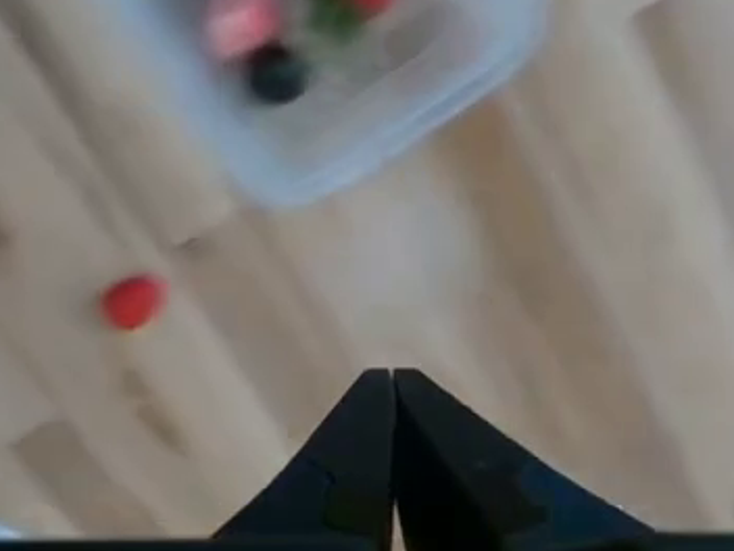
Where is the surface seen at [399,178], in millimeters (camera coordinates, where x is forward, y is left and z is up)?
(297, -14, 42)

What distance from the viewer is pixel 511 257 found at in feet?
1.003

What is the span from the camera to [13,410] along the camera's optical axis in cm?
33.5

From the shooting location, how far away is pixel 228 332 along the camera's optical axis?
0.320m

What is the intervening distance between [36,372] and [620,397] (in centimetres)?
28.6

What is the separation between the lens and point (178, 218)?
30.4 cm

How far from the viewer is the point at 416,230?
0.994ft

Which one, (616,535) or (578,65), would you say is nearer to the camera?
(616,535)

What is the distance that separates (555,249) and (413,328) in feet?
0.239

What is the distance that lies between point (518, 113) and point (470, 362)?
0.115 m

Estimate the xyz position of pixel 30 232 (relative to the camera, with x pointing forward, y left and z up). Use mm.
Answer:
(308, 158, 20)

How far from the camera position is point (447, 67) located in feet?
0.924

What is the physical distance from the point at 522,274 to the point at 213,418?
166mm

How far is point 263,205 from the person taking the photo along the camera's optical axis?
301 mm

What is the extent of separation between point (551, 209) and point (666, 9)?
0.090m

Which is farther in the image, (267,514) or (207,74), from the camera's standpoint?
(207,74)

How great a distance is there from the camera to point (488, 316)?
0.314m

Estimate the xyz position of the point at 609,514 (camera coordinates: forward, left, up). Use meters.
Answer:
(0.063, -0.022, -0.022)

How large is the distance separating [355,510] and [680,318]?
0.947 ft

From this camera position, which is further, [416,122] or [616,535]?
[416,122]

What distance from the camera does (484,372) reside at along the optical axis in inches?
12.69

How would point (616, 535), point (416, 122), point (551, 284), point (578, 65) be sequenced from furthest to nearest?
point (551, 284) > point (578, 65) > point (416, 122) > point (616, 535)

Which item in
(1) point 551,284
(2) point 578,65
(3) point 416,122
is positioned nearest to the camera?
(3) point 416,122
